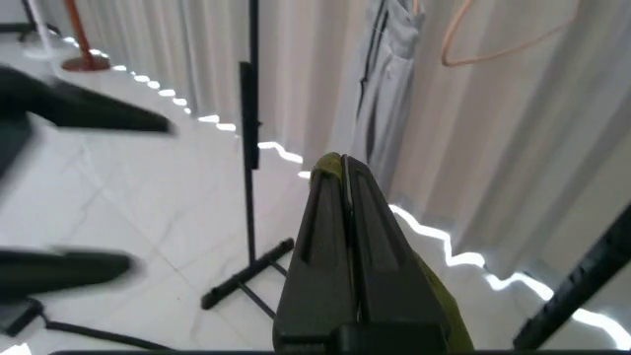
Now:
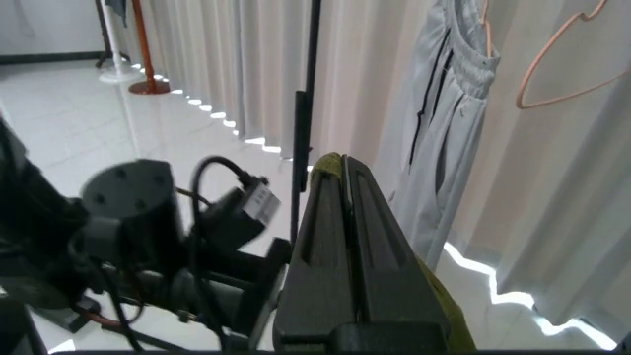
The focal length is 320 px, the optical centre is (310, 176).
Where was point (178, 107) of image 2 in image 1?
[122, 86]
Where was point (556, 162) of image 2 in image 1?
[502, 128]
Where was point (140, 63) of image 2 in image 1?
[72, 36]
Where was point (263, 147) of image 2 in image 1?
[217, 125]
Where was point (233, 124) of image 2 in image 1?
[184, 102]
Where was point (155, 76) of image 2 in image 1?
[91, 51]
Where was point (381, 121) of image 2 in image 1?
[336, 94]
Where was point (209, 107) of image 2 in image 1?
[157, 85]
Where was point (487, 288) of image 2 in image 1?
[442, 252]
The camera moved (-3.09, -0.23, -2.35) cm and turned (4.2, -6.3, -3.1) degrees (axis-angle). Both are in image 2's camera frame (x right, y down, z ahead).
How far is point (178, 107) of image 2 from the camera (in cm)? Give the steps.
Match in image 1: (122, 86)
Lens distortion: small
Without the rotation = (122, 86) rotated by (-4.2, 6.3, 3.1) degrees = (174, 107)
Disparity in x = 174 − 178 = -4 px, too small to triangulate
Depth ≈ 239.6 cm
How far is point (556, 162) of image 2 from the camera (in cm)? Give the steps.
Match in image 1: (502, 128)
Lens distortion: small
Without the rotation = (502, 128) rotated by (-4.2, 6.3, 3.1) degrees = (554, 161)
Disparity in x = 554 − 556 = -2 px, too small to triangulate
Depth ≈ 94.7 cm
